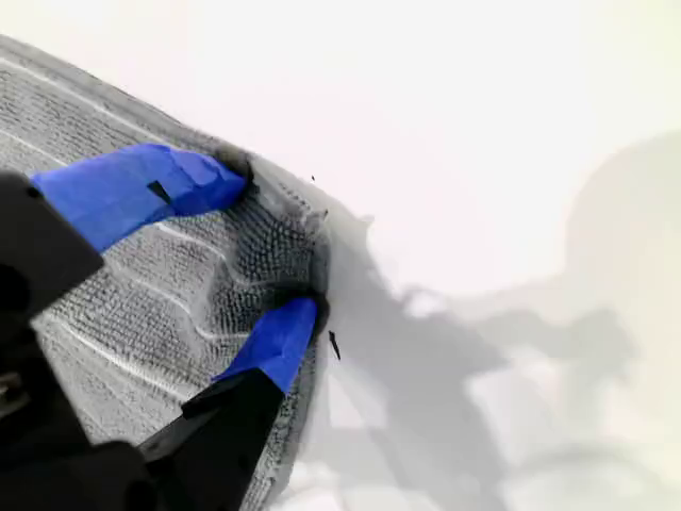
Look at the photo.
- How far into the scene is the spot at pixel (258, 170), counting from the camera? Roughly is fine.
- In this image, the depth of the spot at pixel (258, 170) is roughly 5 inches.
